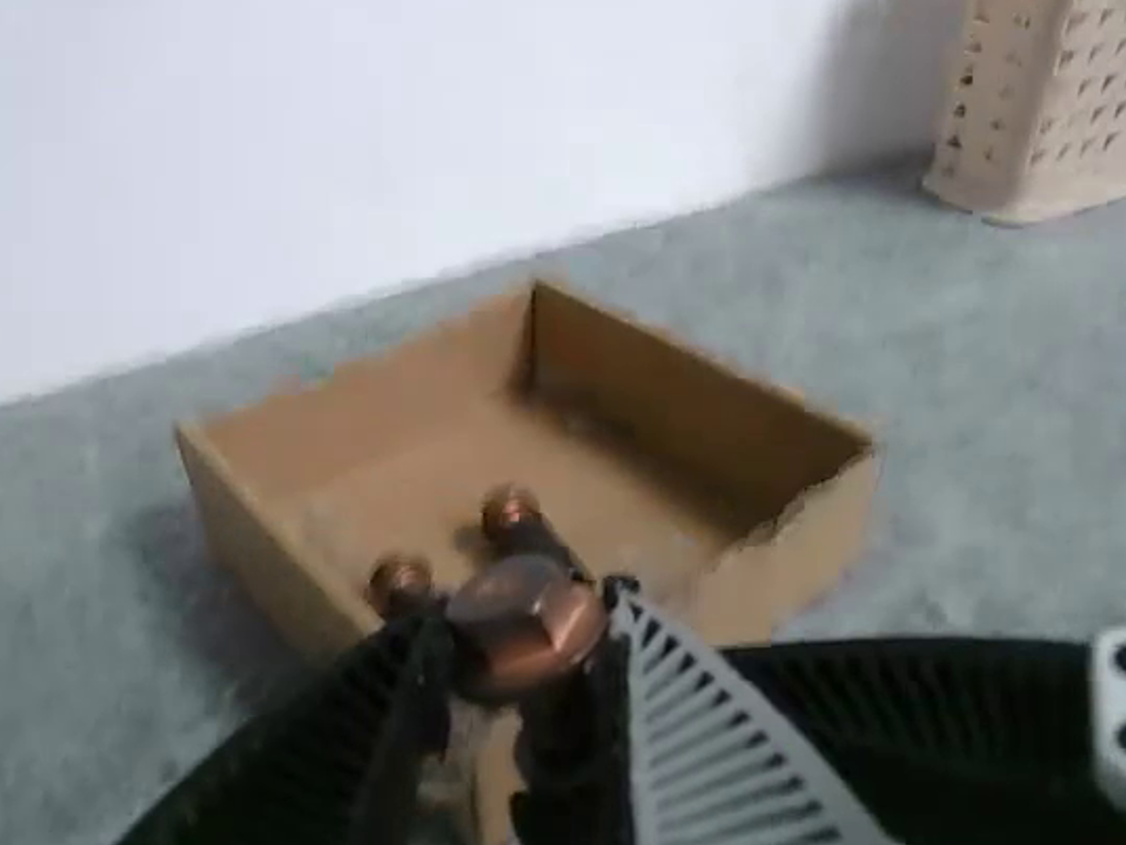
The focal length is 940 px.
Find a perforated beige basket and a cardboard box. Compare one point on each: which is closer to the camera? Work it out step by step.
Perforated beige basket: pixel (1070, 83), depth ≈ 49.0 cm
Cardboard box: pixel (282, 482), depth ≈ 33.8 cm
Compare the depths: 33.8 < 49.0
Answer: cardboard box
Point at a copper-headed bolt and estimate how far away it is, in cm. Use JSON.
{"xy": [517, 612], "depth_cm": 11.2}
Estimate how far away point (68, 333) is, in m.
0.422
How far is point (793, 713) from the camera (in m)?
0.128
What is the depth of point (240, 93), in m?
0.405
